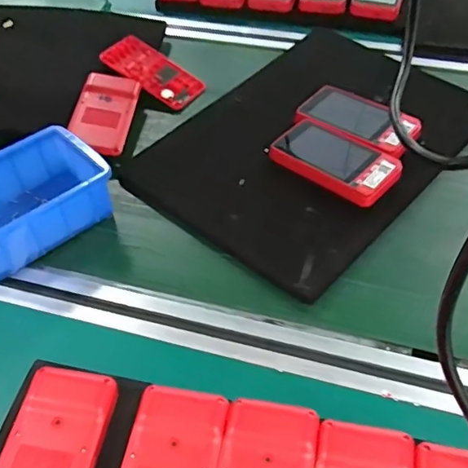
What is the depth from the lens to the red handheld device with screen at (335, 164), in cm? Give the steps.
Edges: (282, 134), (390, 188)
True size parallel to the image plane ≈ 12.0 cm
Size in pixels = √((390 − 282)² + (188 − 134)²) = 121 px
Focal length ≈ 510 px
Depth = focal length × true size ÷ size in pixels = 510 × 12.0 ÷ 121 = 50.6 cm
